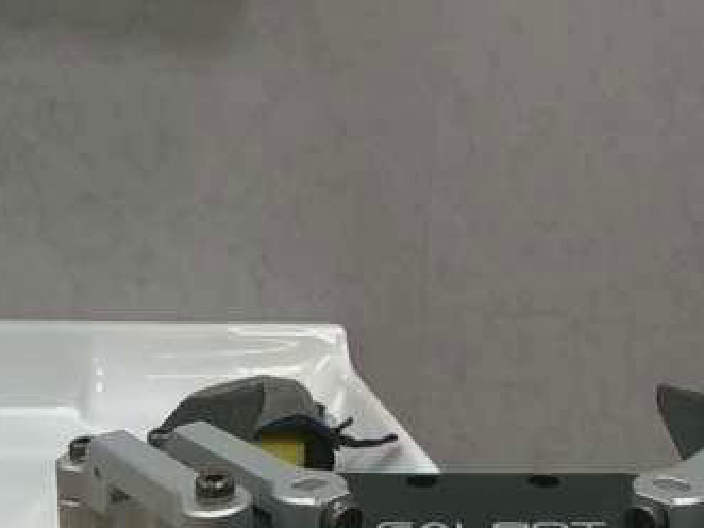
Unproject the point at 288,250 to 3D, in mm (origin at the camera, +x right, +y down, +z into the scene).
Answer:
(-58, -14, 775)

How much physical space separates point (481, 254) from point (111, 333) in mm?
351

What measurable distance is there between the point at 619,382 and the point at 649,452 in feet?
0.292

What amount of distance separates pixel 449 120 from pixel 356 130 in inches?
3.68

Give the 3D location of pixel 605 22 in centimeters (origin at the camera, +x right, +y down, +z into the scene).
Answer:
(25.8, -24.7, 81.7)

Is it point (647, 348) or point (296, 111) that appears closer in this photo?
point (296, 111)

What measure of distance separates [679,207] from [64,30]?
0.626m

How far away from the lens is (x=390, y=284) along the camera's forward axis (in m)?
0.802

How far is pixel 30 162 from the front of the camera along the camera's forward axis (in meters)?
0.717

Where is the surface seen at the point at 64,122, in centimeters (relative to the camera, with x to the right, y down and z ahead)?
(-24.2, -12.1, 71.9)

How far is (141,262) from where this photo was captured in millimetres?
747

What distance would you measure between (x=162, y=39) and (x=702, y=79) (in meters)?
0.553

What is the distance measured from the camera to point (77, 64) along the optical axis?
0.714 meters

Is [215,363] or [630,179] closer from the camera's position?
[215,363]

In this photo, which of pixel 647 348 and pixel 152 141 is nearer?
pixel 152 141

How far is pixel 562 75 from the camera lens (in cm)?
81.3

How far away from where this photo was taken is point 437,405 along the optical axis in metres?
0.829

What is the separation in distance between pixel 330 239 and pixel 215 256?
106mm

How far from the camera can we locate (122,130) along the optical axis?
72.9 cm

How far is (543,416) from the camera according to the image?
857mm

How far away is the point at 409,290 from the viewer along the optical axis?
0.807m
